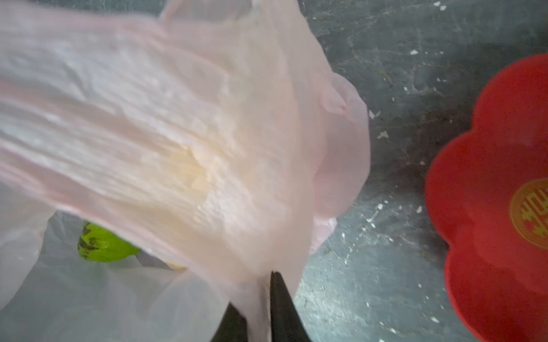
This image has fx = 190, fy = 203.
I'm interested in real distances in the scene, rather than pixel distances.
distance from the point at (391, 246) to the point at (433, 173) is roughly 87 millimeters
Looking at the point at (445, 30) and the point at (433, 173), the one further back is the point at (445, 30).
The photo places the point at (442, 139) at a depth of 199 millimeters.
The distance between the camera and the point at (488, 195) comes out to 187 millimeters.
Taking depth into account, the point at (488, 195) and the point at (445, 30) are 166 millimeters apart.
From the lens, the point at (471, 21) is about 201 millimeters away.
